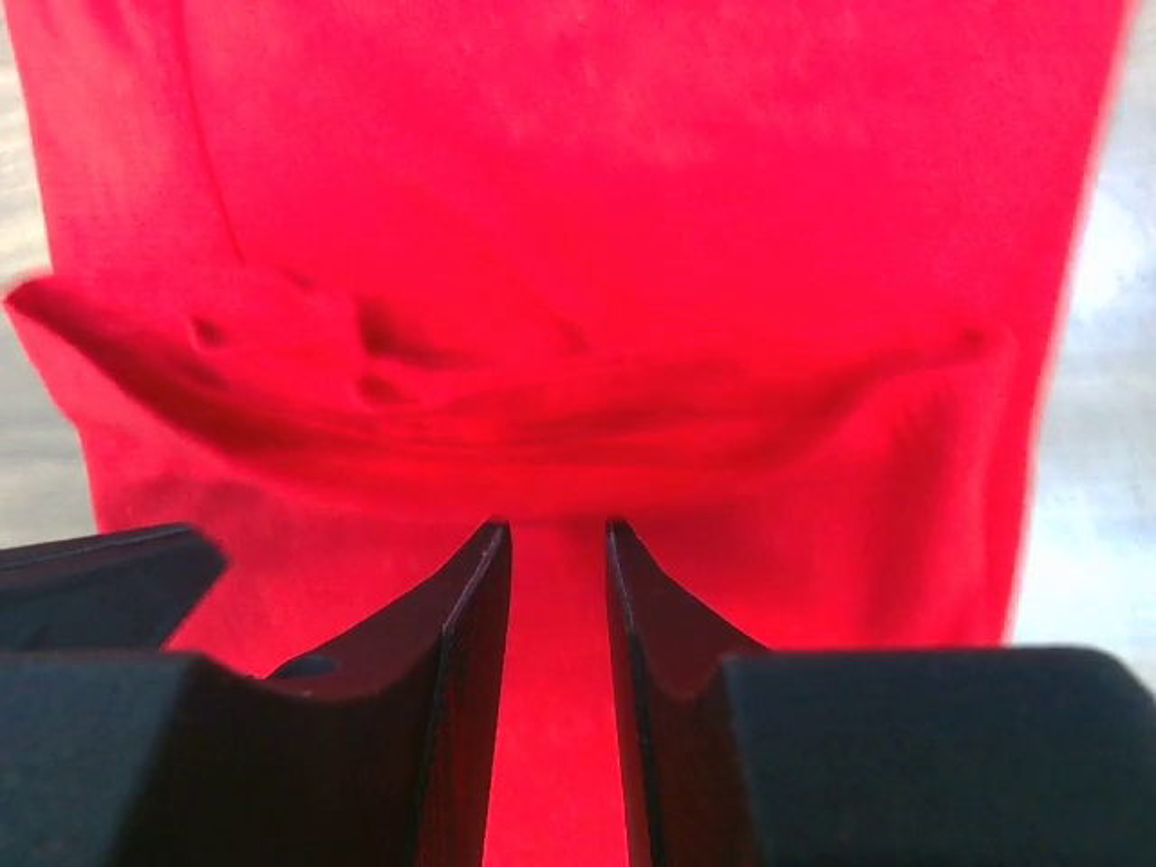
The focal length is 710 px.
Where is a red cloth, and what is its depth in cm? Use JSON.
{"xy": [705, 271], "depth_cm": 15.6}
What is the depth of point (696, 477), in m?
0.160
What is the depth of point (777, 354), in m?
0.151
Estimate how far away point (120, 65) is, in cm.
18.9
